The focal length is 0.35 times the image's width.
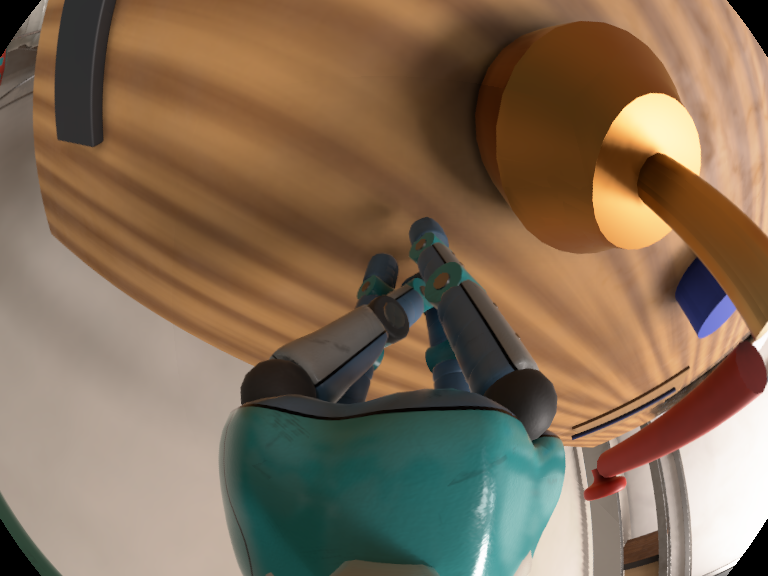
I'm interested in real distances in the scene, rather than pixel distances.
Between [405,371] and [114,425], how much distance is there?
471mm

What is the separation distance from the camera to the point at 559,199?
0.076 metres

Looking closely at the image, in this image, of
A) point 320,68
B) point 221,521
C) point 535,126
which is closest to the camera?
point 535,126

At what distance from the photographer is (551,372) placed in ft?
0.833

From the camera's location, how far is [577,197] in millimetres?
68

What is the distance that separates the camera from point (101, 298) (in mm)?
312

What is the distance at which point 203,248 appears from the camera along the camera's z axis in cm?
16.4

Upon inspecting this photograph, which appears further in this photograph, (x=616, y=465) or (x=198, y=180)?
(x=198, y=180)

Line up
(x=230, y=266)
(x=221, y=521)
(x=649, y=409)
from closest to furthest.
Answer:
(x=230, y=266) < (x=221, y=521) < (x=649, y=409)

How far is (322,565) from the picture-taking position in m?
0.021

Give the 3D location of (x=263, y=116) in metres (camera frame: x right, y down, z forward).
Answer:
(-0.059, -0.084, 0.104)

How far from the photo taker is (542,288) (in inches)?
6.65

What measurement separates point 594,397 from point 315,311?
442 mm

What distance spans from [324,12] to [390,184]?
92 mm

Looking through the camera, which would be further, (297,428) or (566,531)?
(566,531)

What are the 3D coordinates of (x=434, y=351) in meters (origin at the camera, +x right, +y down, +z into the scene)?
(0.021, 0.026, 0.106)

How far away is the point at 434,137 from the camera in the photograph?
11.0cm

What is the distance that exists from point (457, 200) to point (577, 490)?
5.231 ft

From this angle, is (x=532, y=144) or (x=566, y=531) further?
(x=566, y=531)

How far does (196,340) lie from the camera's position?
1.370 ft

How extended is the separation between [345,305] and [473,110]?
0.149 m

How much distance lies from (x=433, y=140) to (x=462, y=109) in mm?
21

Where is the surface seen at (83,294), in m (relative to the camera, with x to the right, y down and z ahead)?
(-0.576, 0.012, 0.284)
